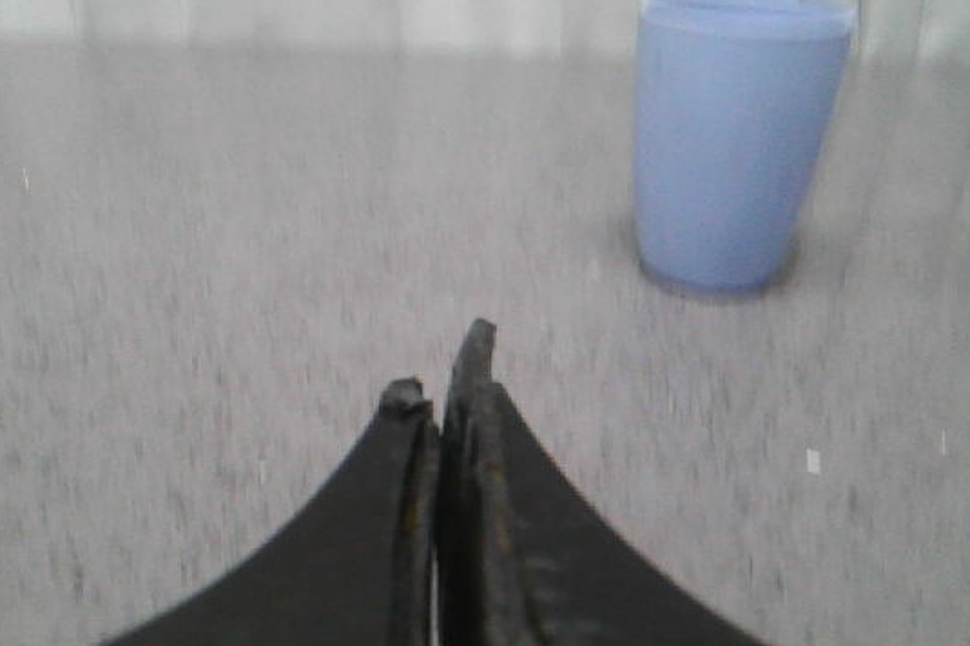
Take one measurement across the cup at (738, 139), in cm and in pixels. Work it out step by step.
Real size: about 7.0 cm
Edge pixels: (633, 131), (823, 147)
Apparent size = sqrt((823 - 633)^2 + (147 - 131)^2) = 191 px
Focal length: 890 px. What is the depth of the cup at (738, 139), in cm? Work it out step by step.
Depth = focal length * real size / apparent size = 890 * 7.0 / 191 = 32.6 cm
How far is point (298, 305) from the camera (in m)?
0.344
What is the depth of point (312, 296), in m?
0.351
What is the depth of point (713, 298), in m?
0.358
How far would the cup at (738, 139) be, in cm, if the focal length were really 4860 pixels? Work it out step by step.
Depth = focal length * real size / apparent size = 4860 * 7.0 / 191 = 178.1 cm
